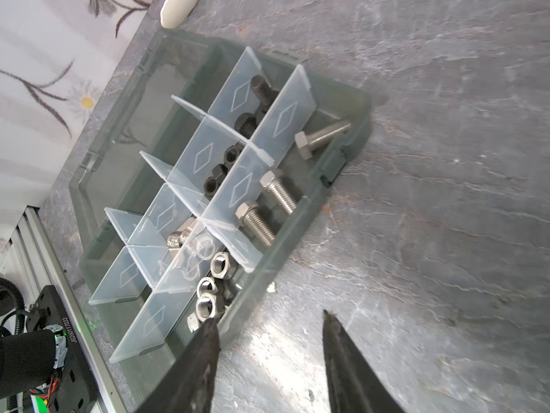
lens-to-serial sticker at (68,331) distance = 32 cm
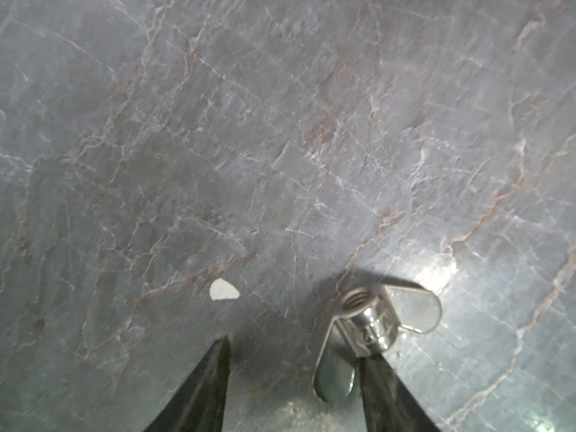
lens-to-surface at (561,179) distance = 9 cm
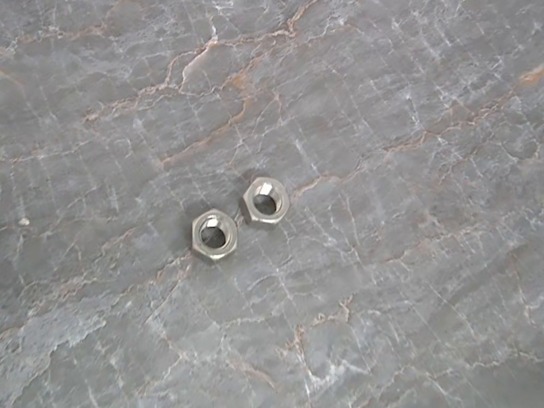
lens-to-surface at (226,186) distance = 25 cm
